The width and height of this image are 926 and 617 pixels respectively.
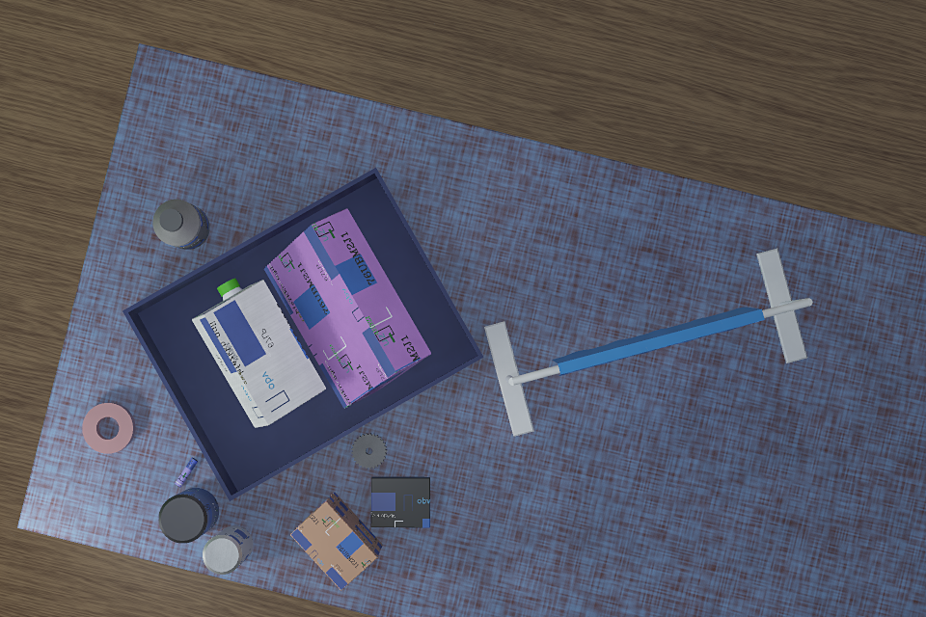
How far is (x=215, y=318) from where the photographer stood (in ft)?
7.741

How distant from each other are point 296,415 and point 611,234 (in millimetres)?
513

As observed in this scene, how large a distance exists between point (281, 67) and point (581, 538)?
1346mm

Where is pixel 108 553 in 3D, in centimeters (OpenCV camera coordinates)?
(-68.6, 47.5, 344.1)

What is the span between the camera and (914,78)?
3460mm

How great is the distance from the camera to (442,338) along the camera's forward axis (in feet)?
8.239

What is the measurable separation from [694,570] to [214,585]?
1244mm

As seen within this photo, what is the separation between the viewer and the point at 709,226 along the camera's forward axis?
2.517m

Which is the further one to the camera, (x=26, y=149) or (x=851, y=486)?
(x=26, y=149)

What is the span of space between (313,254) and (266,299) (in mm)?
93

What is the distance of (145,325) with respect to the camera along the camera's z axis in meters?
2.512

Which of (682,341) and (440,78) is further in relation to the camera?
(440,78)

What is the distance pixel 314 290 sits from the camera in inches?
94.22

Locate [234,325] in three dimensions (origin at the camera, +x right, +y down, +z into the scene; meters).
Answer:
(-0.304, 0.022, 2.369)

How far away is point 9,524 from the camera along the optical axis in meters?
3.443

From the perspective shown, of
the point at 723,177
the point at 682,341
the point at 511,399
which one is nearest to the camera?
the point at 682,341

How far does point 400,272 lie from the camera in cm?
251.3

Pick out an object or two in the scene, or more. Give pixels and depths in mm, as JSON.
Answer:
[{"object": "box", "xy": [338, 541], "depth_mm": 2353}]
